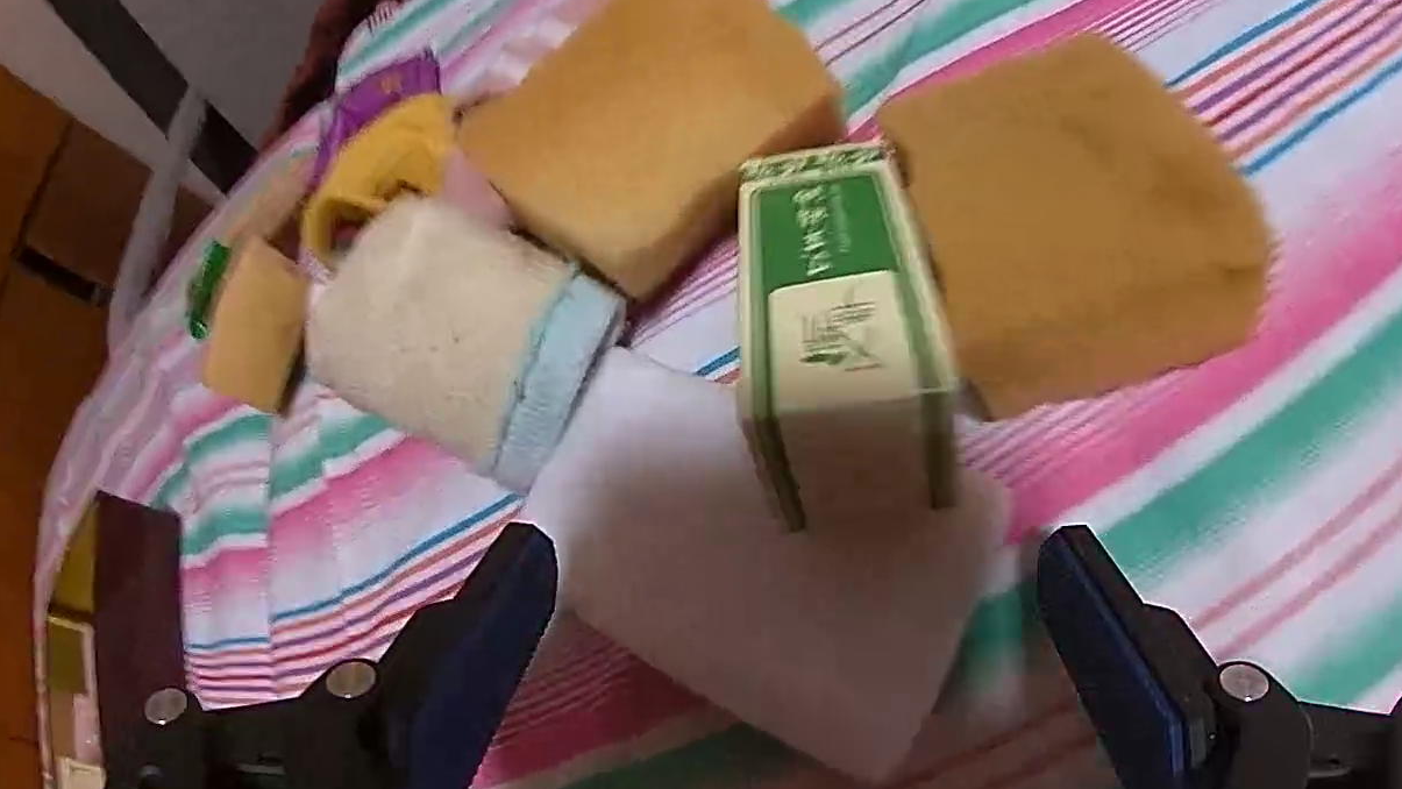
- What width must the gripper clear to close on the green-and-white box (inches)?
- 1.2 in.
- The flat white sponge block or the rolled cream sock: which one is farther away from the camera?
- The rolled cream sock.
